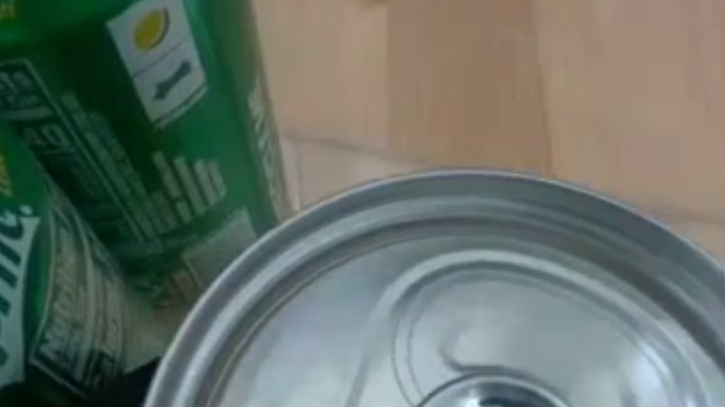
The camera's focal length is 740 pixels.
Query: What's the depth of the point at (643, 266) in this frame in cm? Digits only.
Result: 7.7
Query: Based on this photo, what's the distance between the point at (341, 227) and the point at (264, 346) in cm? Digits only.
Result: 1.5
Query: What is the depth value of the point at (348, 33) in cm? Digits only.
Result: 24.0
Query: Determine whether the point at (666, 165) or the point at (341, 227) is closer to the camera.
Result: point at (341, 227)
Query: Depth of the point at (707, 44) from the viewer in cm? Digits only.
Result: 23.8
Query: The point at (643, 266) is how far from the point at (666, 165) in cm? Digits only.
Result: 15.4
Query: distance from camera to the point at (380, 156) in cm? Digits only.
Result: 21.8
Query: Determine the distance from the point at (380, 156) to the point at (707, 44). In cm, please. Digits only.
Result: 10.9
